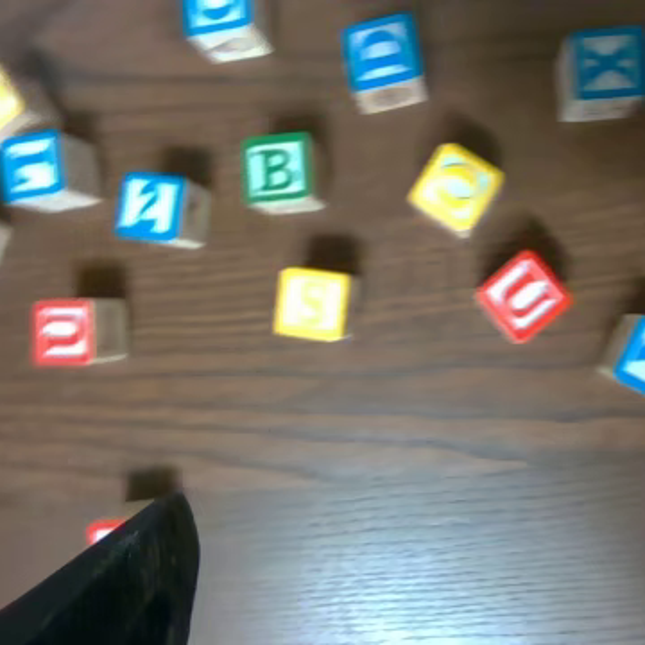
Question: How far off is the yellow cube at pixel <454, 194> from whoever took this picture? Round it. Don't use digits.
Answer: twenty-five centimetres

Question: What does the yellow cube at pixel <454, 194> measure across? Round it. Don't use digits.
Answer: three centimetres

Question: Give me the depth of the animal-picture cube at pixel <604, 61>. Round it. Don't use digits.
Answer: twenty-five centimetres

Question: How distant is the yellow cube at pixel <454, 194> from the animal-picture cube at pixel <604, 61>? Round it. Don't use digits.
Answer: eight centimetres

